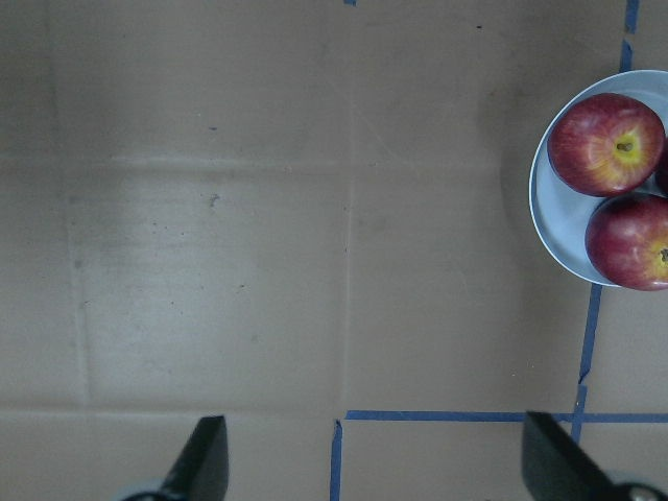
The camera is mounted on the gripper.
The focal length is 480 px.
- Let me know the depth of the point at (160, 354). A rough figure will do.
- The depth of the point at (160, 354) is 46 centimeters.
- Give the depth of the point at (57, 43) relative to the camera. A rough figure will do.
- The point at (57, 43) sits 40 centimeters from the camera.
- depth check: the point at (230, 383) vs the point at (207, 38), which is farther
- Between the point at (230, 383) and the point at (207, 38), the more distant from the lens is the point at (230, 383).
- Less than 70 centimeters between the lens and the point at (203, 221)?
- yes
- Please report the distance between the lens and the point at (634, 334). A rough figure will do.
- The camera is separated from the point at (634, 334) by 46 centimeters.
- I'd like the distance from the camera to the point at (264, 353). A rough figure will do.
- Seen from the camera, the point at (264, 353) lies at a depth of 46 centimeters.
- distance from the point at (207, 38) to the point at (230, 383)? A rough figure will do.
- The straight-line distance between the point at (207, 38) and the point at (230, 383) is 31 centimeters.
